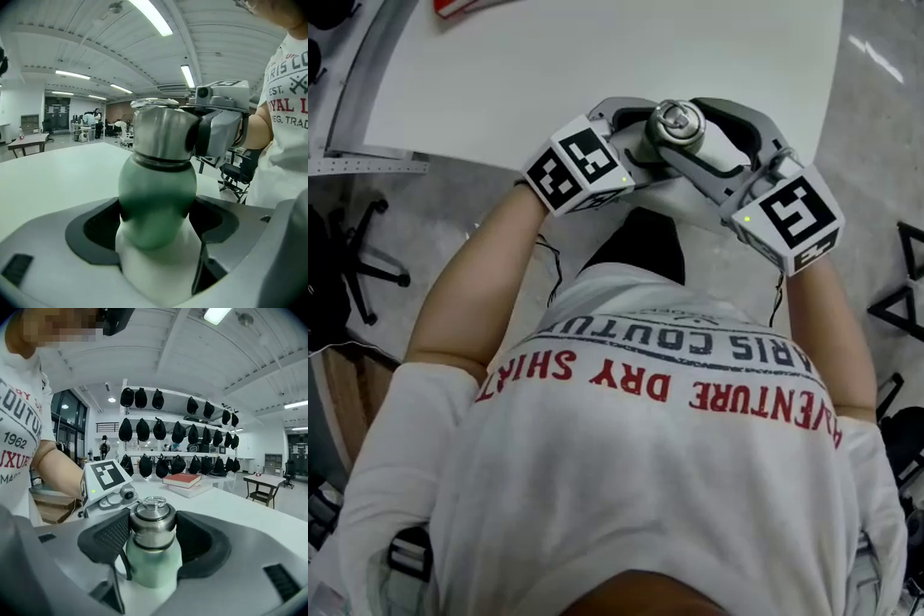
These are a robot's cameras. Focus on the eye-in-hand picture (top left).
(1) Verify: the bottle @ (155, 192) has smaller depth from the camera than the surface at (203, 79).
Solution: yes
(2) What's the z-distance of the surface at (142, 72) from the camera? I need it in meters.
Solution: 2.580 meters
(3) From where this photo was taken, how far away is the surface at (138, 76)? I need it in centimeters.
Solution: 286.5 centimeters
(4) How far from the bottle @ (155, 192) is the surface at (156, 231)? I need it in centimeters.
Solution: 5.5 centimeters
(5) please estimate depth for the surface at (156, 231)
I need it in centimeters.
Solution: 8.3 centimeters
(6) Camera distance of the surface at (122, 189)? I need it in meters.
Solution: 0.085 meters
